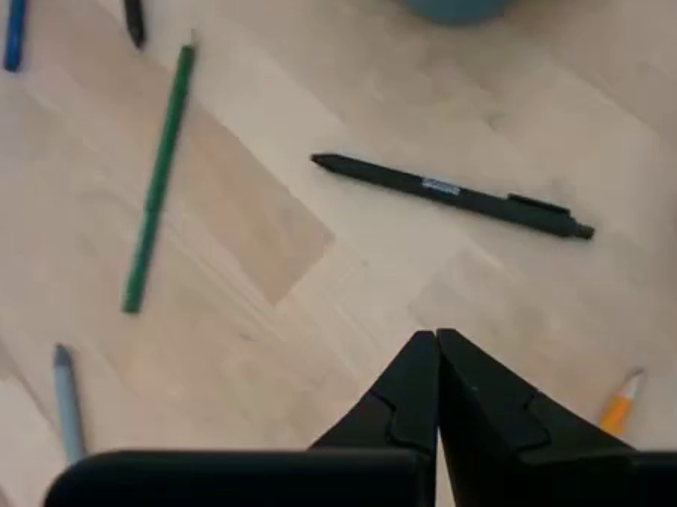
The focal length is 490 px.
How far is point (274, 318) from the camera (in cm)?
25.5
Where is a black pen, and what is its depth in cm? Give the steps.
Location: (515, 209)
Opposite edges: (319, 153), (593, 230)
Size in pixels = sqrt((593 - 319)^2 + (230 - 153)^2) = 285 px
Physical size ≈ 14.0 cm
Distance = focal length * physical size / size in pixels = 490 * 14.0 / 285 = 24.1 cm
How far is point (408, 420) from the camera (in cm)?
6.5
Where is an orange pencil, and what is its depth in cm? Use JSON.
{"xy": [619, 406], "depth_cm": 21.0}
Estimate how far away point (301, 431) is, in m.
0.24
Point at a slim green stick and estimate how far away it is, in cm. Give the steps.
Location: (184, 62)
Opposite edges: (129, 313), (189, 44)
Size in pixels = sqrt((189 - 129)^2 + (313 - 44)^2) = 276 px
Physical size ≈ 16.2 cm
Distance = focal length * physical size / size in pixels = 490 * 16.2 / 276 = 28.8 cm
